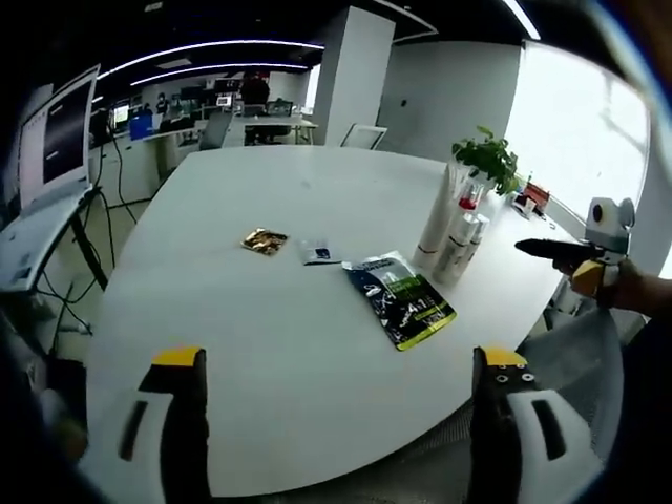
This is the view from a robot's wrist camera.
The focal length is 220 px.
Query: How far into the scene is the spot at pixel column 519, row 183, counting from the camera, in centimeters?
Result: ~85.6 centimeters
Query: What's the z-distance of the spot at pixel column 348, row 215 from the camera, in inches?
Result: ~19.0 inches
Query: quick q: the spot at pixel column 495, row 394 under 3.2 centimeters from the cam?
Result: no
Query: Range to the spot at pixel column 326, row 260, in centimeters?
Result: ~34.9 centimeters
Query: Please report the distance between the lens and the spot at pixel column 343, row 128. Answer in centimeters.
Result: ~267.6 centimeters
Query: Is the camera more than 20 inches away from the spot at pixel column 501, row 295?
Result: no
